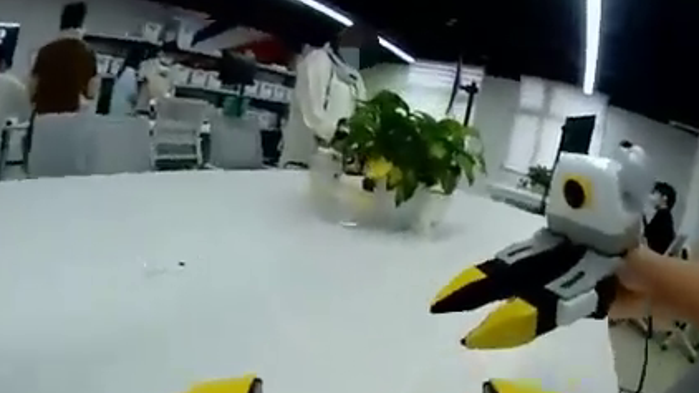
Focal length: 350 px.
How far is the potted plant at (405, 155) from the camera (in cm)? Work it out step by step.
Real span ≈ 31.5 cm
Endpoints: (351, 116), (454, 190)
Span in pixels = √((454 - 351)² + (190 - 116)²) = 127 px
Depth = focal length × real span / span in pixels = 350 × 31.5 / 127 = 86.8 cm
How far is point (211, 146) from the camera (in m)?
2.554
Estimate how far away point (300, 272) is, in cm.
52.1
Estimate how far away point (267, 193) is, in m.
0.951
